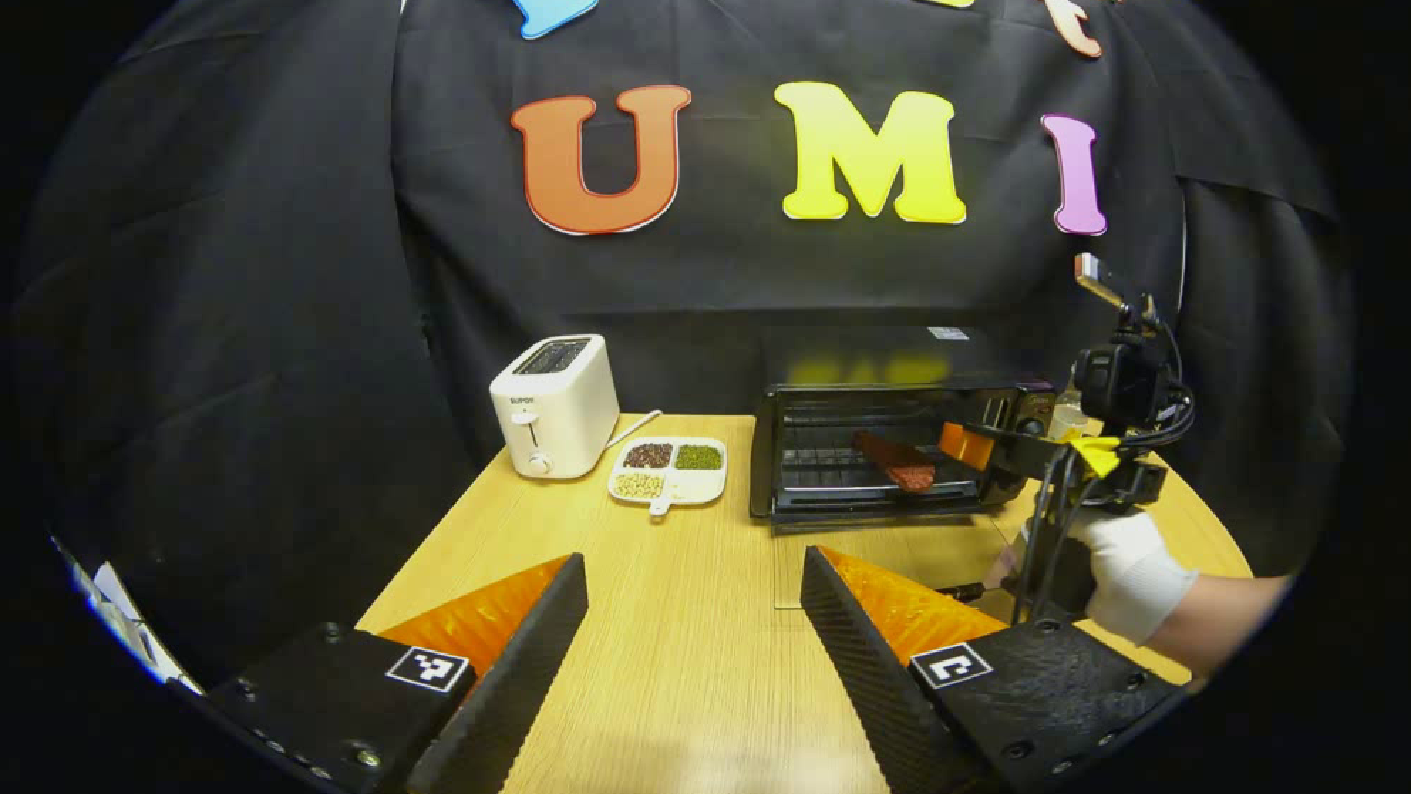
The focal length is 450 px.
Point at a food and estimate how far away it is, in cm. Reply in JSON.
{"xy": [895, 457], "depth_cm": 48.4}
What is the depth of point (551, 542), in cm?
46.4
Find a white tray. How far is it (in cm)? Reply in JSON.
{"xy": [693, 485], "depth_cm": 54.4}
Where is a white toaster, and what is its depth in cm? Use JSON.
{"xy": [554, 386], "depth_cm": 52.2}
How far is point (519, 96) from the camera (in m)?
0.607
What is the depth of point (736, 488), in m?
0.557
